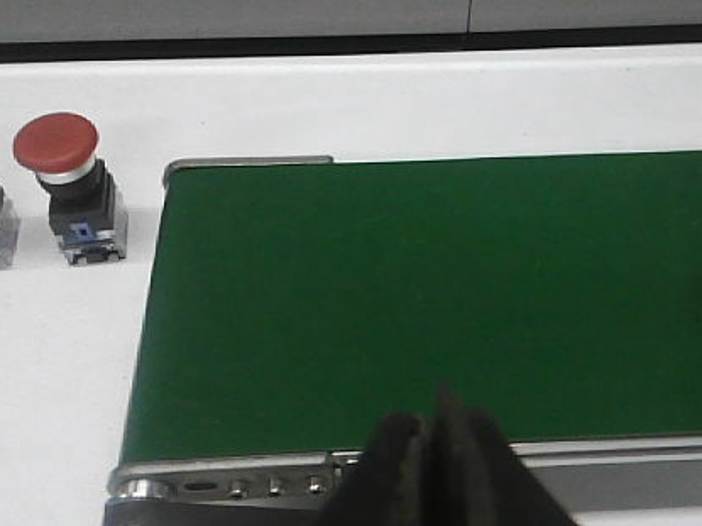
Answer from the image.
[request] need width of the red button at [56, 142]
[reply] Roughly 1.4 in.
